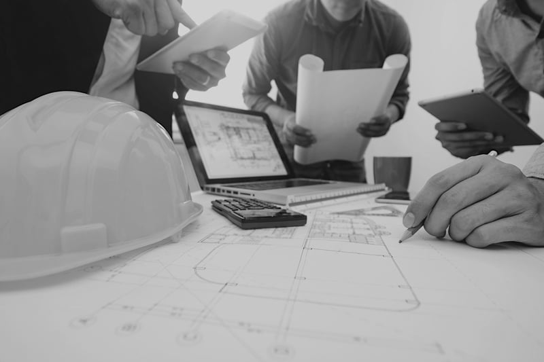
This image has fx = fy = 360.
Give the 3D distance separating the laptop keyboard at (x=277, y=184) and the pen at (x=419, y=225).
a. 0.353m b. 0.167m
Answer:
a.
Less than 0.7m from the camera: is that where the pen at (x=419, y=225) is?
a. Yes b. No
Answer:
a.
Depth estimate for the tablet at (x=204, y=40), please.
a. 3.651m b. 0.605m c. 1.101m d. 2.005m
Answer:
b.
I need the actual distance from the laptop at (x=249, y=157) to the tablet at (x=204, y=40), not the on-screen one.
a. 0.433m b. 0.276m
Answer:
b.
What's the distance to the laptop from the camera position?
a. 0.801m b. 0.418m
Answer:
a.
Who's farther from the camera here, the spot at pixel (x=105, y=123) or the laptop keyboard?
a. the laptop keyboard b. the spot at pixel (x=105, y=123)
Answer:
a.
How far does the camera sit from the spot at pixel (x=219, y=130)?
a. 0.789m b. 2.004m c. 0.495m d. 1.257m
Answer:
a.
How much distance lies between the spot at pixel (x=219, y=130) and the spot at pixel (x=317, y=94), point to point?
a. 0.223m b. 0.334m
Answer:
a.
